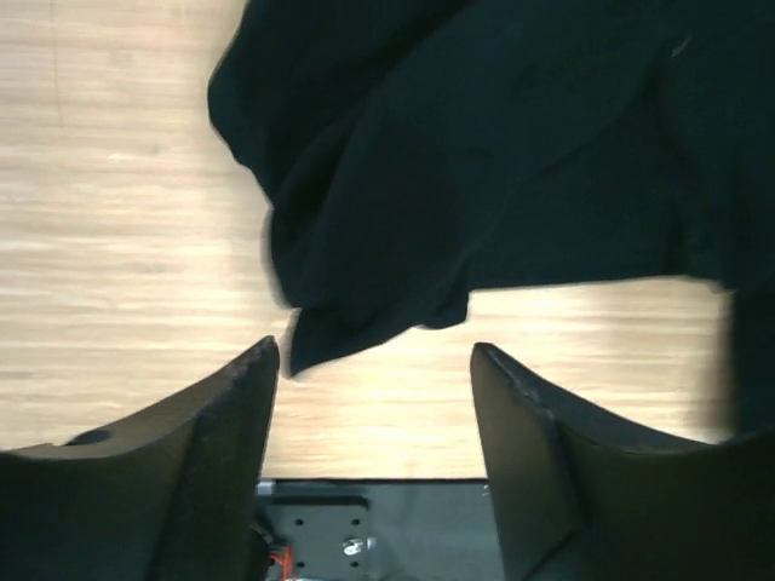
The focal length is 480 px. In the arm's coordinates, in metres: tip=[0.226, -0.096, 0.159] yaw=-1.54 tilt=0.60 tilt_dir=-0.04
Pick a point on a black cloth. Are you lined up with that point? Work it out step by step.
Black cloth: pixel (440, 150)
Spot straight below the gripper: (369, 270)
Error right in the picture ≈ 0.036 m
Error up in the picture ≈ 0.063 m
Picture right, in the arm's axes = (cos(yaw), sin(yaw)) = (cos(-1.54), sin(-1.54)) = (0.031, -1.000)
Picture up, in the arm's axes = (-sin(yaw), cos(yaw)) = (1.000, 0.031)
Move = error right × picture right + error up × picture up = 0.036 × (0.031, -1.000) + 0.063 × (1.000, 0.031) = (0.064, -0.034) m
Goal = tip + move = (0.226, -0.096) + (0.064, -0.034) = (0.290, -0.130) m
Length of the move = √(0.064² + (-0.034)²) = 0.072 m
Lined up (within 0.02 m)? 0.072 ≥ 0.02, so no
